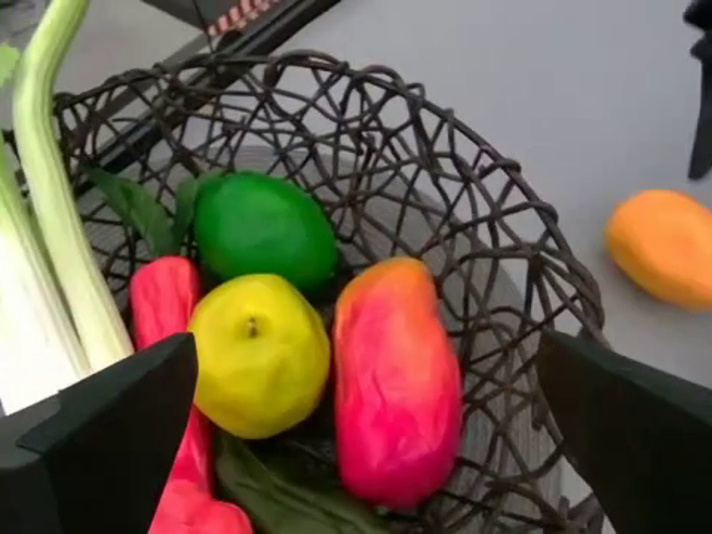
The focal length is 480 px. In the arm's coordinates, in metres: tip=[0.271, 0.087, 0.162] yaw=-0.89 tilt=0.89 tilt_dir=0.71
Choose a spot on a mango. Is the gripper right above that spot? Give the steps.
Mango: at (398, 387)
Where the gripper would land: (354, 448)
Error right in the picture ≈ 0.019 m
Error up in the picture ≈ 0.022 m
Picture right, in the arm's axes = (cos(yaw), sin(yaw)) = (cos(-0.89), sin(-0.89)) = (0.629, -0.777)
Picture up, in the arm's axes = (-sin(yaw), cos(yaw)) = (0.777, 0.629)
Move = error right × picture right + error up × picture up = 0.019 × (0.629, -0.777) + 0.022 × (0.777, 0.629) = (0.029, -0.001) m
Target = tip + move = (0.271, 0.087) + (0.029, -0.001) = (0.300, 0.086) m
Distance to move = √(0.029² + (-0.001)²) = 0.029 m
Lined up (within 0.02 m)? 0.029 ≥ 0.02, so no
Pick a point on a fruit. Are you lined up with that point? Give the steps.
Fruit: at (255, 327)
Where the gripper would land: (354, 448)
Error right in the picture ≈ -0.042 m
Error up in the picture ≈ 0.048 m
Picture right, in the arm's axes = (cos(yaw), sin(yaw)) = (cos(-0.89), sin(-0.89)) = (0.629, -0.777)
Picture up, in the arm's axes = (-sin(yaw), cos(yaw)) = (0.777, 0.629)
Move = error right × picture right + error up × picture up = -0.042 × (0.629, -0.777) + 0.048 × (0.777, 0.629) = (0.011, 0.063) m
Target = tip + move = (0.271, 0.087) + (0.011, 0.063) = (0.282, 0.150) m
Distance to move = √(0.011² + 0.063²) = 0.064 m
Lined up (within 0.02 m)? 0.064 ≥ 0.02, so no
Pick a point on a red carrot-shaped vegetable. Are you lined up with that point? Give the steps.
Red carrot-shaped vegetable: at (163, 284)
Where the gripper would land: (354, 448)
Error right in the picture ≈ -0.096 m
Error up in the picture ≈ 0.083 m
Picture right, in the arm's axes = (cos(yaw), sin(yaw)) = (cos(-0.89), sin(-0.89)) = (0.629, -0.777)
Picture up, in the arm's axes = (-sin(yaw), cos(yaw)) = (0.777, 0.629)
Move = error right × picture right + error up × picture up = -0.096 × (0.629, -0.777) + 0.083 × (0.777, 0.629) = (0.004, 0.127) m
Target = tip + move = (0.271, 0.087) + (0.004, 0.127) = (0.275, 0.214) m
Distance to move = √(0.004² + 0.127²) = 0.127 m
Lined up (within 0.02 m)? 0.127 ≥ 0.02, so no
